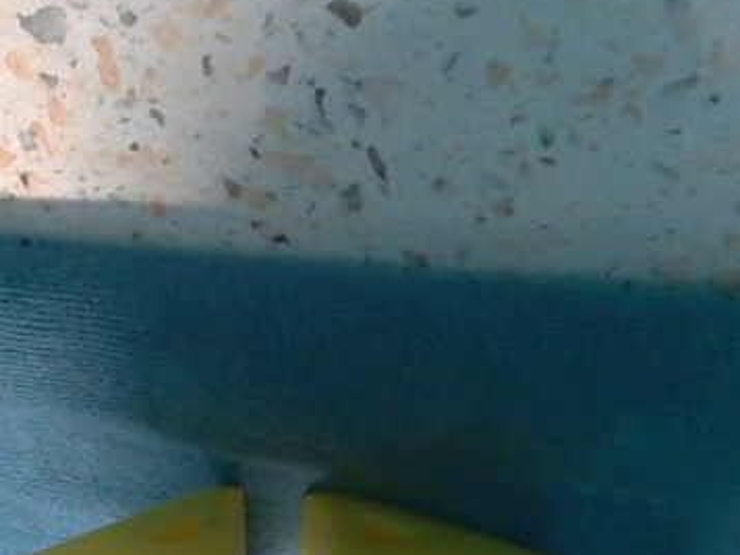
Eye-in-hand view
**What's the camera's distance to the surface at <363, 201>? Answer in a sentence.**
It's 73 millimeters away.

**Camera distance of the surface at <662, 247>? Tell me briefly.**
Looks like 71 millimeters.

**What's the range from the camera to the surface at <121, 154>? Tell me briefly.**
Close to 74 millimeters.

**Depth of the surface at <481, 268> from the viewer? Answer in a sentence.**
It's roughly 74 millimeters from the lens.

